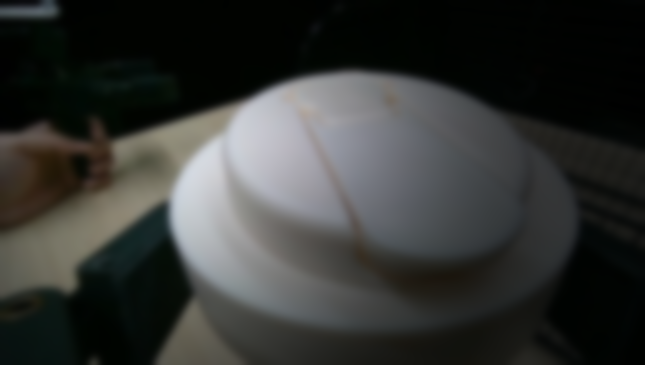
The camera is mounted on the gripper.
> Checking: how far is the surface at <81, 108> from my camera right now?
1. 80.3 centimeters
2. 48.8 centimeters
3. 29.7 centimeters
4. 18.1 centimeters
3.
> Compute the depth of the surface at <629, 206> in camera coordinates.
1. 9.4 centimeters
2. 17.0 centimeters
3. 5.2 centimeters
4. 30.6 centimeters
4.
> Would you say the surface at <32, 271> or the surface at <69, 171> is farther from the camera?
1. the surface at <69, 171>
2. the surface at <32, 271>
1.
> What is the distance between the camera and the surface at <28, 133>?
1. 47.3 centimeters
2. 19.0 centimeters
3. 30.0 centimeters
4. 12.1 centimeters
3.
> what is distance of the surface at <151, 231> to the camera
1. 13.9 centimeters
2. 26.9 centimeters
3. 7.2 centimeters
3.
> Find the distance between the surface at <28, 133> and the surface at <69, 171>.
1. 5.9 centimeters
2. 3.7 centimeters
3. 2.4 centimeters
1.
